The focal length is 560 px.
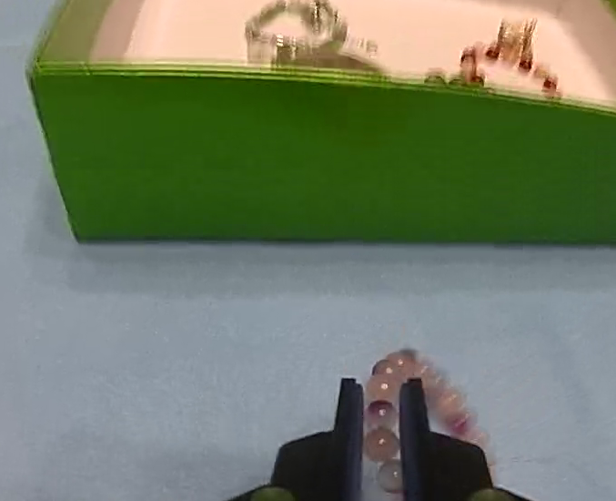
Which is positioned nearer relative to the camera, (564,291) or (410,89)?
(410,89)

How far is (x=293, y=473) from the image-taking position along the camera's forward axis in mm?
88

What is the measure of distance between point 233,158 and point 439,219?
2.96 inches

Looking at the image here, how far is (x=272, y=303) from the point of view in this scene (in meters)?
0.18

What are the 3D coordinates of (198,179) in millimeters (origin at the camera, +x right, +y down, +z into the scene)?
(-33, -21, 163)

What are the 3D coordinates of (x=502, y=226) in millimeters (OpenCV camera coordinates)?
(71, -9, 195)

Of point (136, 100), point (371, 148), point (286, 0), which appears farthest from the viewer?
point (286, 0)

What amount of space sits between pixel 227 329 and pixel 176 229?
38 millimetres

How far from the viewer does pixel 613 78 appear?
0.28 m

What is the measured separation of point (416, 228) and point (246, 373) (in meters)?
0.08

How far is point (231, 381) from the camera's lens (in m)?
0.16

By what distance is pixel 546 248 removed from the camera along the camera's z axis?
8.22 inches

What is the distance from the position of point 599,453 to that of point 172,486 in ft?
0.44

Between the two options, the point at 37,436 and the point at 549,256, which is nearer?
the point at 37,436

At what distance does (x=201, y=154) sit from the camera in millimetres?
155

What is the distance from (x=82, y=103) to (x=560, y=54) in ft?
0.93

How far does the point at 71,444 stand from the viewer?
0.14m

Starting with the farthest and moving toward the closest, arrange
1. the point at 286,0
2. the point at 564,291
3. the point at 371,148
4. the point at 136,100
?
the point at 286,0
the point at 564,291
the point at 371,148
the point at 136,100

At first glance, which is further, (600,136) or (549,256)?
(549,256)

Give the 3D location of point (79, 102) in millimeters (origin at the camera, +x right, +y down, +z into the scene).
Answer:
(-61, -38, 135)

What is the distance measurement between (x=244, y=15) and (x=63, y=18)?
0.476 ft

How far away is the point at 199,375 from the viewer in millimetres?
162

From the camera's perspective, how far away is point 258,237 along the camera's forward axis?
0.19 m
